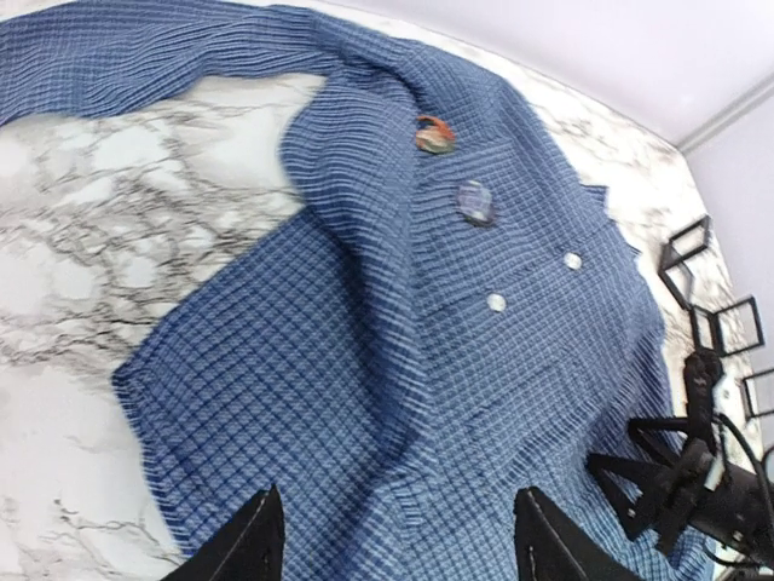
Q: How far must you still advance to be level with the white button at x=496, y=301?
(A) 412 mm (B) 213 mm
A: B
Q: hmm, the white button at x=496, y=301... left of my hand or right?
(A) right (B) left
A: A
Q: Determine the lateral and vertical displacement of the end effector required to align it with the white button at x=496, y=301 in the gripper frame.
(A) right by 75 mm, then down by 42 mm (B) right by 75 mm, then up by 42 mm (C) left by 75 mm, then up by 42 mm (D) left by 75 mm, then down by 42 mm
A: A
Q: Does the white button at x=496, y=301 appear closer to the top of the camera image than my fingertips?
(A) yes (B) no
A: A
